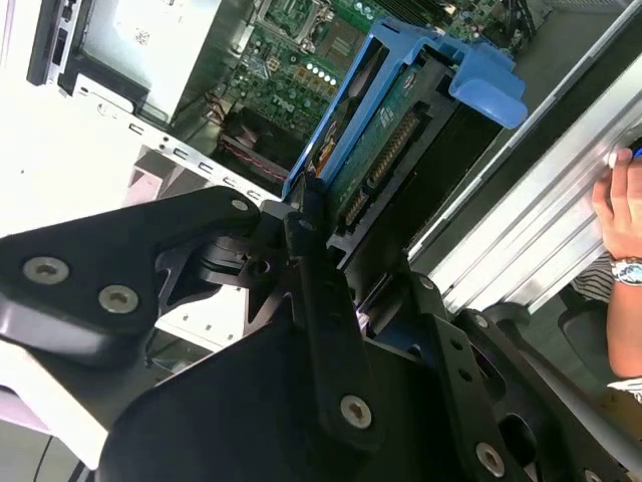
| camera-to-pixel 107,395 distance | 6.3 cm |
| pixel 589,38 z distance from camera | 29.8 cm |
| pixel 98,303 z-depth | 6.6 cm |
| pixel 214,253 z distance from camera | 10.8 cm |
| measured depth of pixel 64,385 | 6.1 cm |
